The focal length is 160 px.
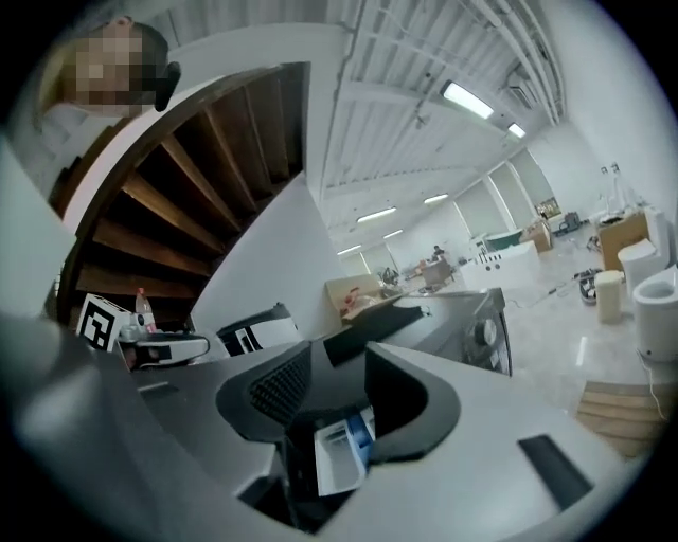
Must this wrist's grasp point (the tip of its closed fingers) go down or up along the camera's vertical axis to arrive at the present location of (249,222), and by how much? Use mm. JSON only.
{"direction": "up", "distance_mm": 545}

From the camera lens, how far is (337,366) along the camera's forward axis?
41.3 cm

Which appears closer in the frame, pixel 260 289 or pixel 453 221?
pixel 260 289

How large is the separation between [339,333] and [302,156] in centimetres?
186.7

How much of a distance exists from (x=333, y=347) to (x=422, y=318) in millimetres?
329

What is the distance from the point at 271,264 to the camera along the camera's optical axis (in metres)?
1.59

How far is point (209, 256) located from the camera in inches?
52.93

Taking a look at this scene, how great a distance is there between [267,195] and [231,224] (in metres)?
0.54

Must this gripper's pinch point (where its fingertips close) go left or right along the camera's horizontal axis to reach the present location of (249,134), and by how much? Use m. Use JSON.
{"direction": "left", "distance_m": 0.643}

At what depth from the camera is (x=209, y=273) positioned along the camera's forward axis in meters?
1.38

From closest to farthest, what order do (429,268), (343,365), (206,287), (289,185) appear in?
1. (343,365)
2. (206,287)
3. (289,185)
4. (429,268)

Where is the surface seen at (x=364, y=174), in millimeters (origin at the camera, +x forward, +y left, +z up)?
(2582, -435, 1668)

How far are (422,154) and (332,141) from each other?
214.1 cm

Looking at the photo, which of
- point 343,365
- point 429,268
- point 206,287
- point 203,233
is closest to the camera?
point 343,365

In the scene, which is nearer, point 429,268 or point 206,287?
point 206,287

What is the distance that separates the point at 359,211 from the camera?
3890 mm

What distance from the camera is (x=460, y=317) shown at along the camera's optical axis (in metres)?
0.35

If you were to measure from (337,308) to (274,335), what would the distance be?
1.577 feet

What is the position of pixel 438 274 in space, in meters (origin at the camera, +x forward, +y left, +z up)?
(4.303, -2.869, -0.175)

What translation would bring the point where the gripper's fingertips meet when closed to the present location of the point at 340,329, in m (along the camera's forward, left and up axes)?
(0.646, -0.009, -0.244)

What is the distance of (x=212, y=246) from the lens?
1.23m

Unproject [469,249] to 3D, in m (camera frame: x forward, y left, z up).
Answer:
(4.594, -4.401, 0.662)

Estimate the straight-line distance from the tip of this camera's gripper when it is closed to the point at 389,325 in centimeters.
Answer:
48.7

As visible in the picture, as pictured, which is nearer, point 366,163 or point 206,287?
point 206,287

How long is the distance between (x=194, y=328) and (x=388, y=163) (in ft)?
11.95

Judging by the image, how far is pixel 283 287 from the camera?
5.230 ft

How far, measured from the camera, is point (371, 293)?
157.7cm
